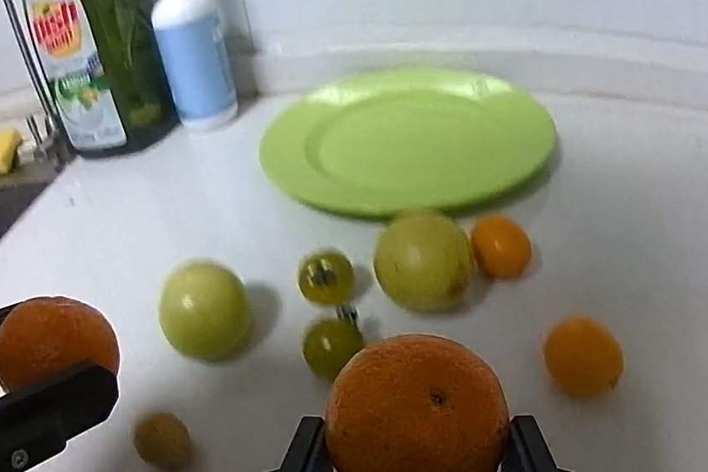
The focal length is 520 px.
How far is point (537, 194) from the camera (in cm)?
34.1
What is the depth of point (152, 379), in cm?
24.9
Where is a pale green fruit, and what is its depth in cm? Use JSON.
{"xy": [204, 307], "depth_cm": 23.3}
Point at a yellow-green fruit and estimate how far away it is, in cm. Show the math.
Pixel: (423, 259)
Edges: (373, 262), (476, 262)
Apparent span = 476 − 373 = 103 px
Real span ≈ 5.0 cm
Depth = focal length × real span / apparent span = 520 × 5.0 / 103 = 25.2 cm
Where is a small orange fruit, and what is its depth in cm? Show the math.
Pixel: (501, 245)
Edges: (493, 212), (510, 280)
Apparent span = √((510 − 493)² + (280 − 212)²) = 70 px
Real span ≈ 3.8 cm
Depth = focal length × real span / apparent span = 520 × 3.8 / 70 = 28.2 cm
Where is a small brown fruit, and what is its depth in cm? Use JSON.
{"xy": [163, 441], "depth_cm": 20.0}
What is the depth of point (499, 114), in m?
0.401
